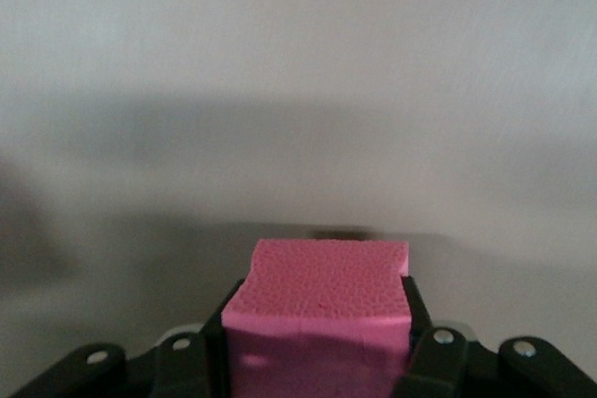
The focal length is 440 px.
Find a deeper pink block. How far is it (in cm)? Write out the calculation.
Pixel: (315, 321)
Opposite edges: (222, 322), (410, 322)
Span in pixels = 410 − 222 = 188 px
Real span ≈ 5.4 cm
Depth = focal length × real span ÷ span in pixels = 440 × 5.4 ÷ 188 = 12.6 cm
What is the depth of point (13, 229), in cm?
21.2
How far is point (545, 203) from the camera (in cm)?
19.5
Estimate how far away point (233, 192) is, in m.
0.203
